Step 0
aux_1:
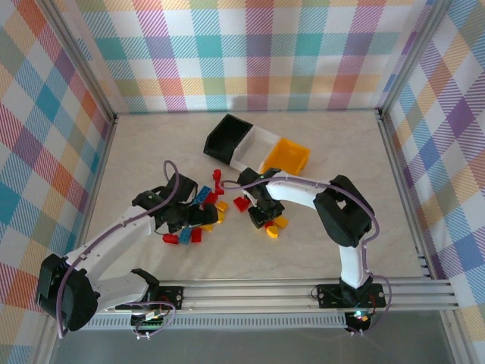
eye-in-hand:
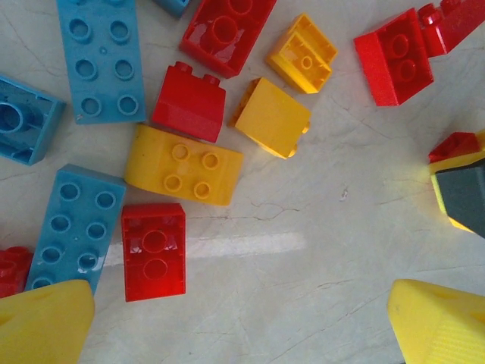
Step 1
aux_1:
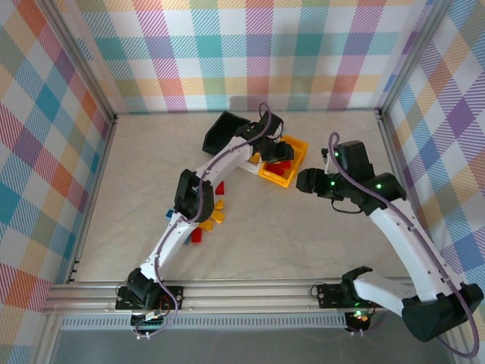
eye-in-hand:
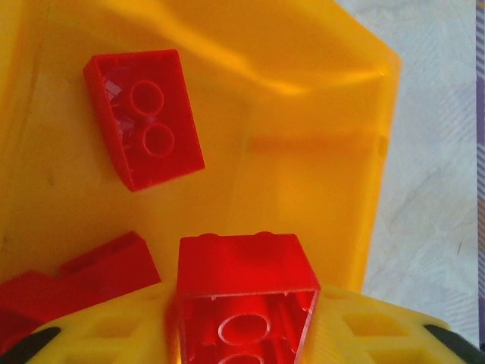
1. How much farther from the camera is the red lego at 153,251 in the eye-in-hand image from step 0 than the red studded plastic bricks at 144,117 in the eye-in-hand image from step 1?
4.3 cm.
